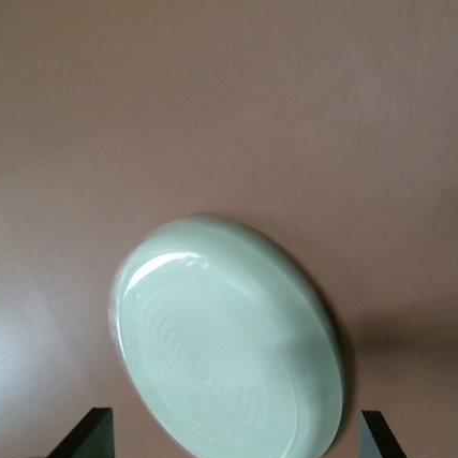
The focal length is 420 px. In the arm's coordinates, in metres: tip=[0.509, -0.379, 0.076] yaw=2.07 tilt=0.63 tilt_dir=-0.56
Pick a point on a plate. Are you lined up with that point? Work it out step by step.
Plate: pixel (223, 331)
Going straight down, the gripper lands at: (319, 332)
Offset right in the image ≈ -0.056 m
Offset up in the image ≈ -0.011 m
Image right, in the arm's axes = (cos(yaw), sin(yaw)) = (cos(2.07), sin(2.07)) = (-0.479, 0.878)
Image up, in the arm's axes = (-sin(yaw), cos(yaw)) = (-0.878, -0.479)
Move = offset right × image right + offset up × image up = -0.056 × (-0.479, 0.878) + (-0.011) × (-0.878, -0.479) = (0.036, -0.044) m
Goal = tip + move = (0.509, -0.379) + (0.036, -0.044) = (0.545, -0.423) m
Length of the move = √(0.036² + (-0.044)²) = 0.057 m
Lined up (within 0.02 m)? 0.057 ≥ 0.02, so no
